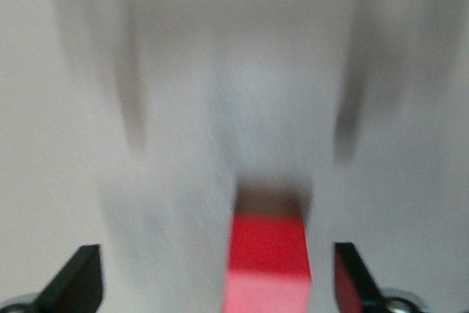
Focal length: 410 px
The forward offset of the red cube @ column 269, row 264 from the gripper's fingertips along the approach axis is 9 mm.
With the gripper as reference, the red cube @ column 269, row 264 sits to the right.
